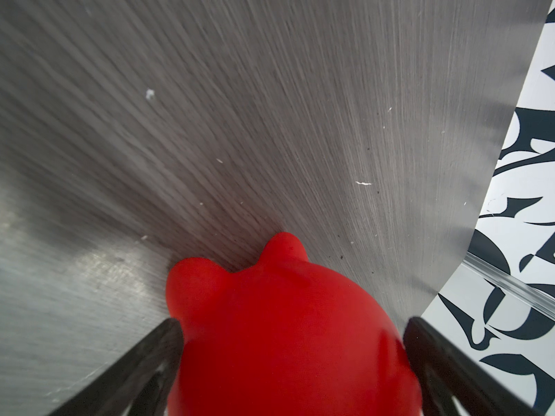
The real-world distance between pixel (x=155, y=211) and pixel (x=398, y=169) is approximately 206 mm.
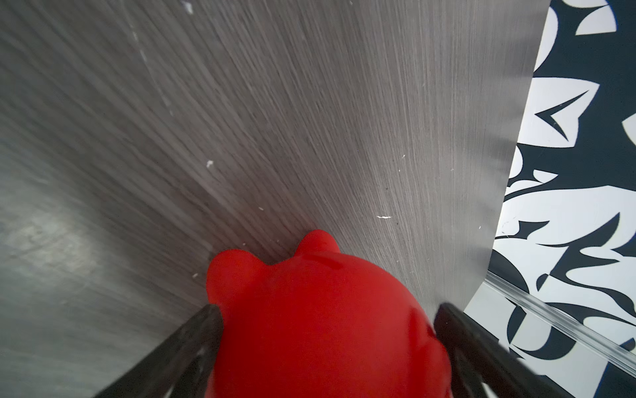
The real-world distance between pixel (x=581, y=377) and pixel (x=437, y=37) is approximately 925 mm.
